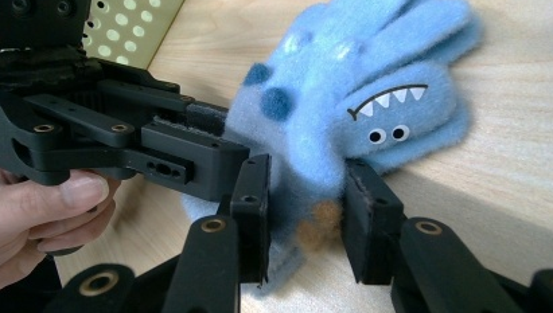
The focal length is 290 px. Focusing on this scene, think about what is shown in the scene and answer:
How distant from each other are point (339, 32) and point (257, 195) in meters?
0.074

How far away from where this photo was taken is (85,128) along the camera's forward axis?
106mm

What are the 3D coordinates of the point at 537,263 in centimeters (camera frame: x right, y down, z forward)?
(6.5, 2.7, 7.3)

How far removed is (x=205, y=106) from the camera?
5.58 inches

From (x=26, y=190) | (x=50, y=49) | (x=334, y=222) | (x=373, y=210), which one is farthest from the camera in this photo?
(x=50, y=49)

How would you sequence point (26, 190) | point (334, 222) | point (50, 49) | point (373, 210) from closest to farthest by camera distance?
1. point (373, 210)
2. point (334, 222)
3. point (26, 190)
4. point (50, 49)

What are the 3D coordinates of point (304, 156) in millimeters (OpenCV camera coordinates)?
(10, 0, 99)

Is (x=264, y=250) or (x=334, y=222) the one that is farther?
(x=334, y=222)

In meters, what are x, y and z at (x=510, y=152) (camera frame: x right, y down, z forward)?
(0.068, -0.001, 0.084)

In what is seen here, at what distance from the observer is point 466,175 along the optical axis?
89 mm

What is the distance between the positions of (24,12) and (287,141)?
0.132 meters

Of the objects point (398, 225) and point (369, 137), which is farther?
point (369, 137)

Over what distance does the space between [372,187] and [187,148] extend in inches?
2.63

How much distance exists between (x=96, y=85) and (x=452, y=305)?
17.1cm

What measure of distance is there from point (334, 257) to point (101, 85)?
5.50 inches

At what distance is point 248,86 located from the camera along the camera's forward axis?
0.123 metres

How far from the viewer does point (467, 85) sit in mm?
97

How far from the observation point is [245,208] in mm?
66

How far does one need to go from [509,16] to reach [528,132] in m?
0.042

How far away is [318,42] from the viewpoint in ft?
0.370

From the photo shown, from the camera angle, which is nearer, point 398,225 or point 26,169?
point 398,225

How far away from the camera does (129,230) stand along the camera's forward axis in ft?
0.650

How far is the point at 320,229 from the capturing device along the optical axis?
93mm
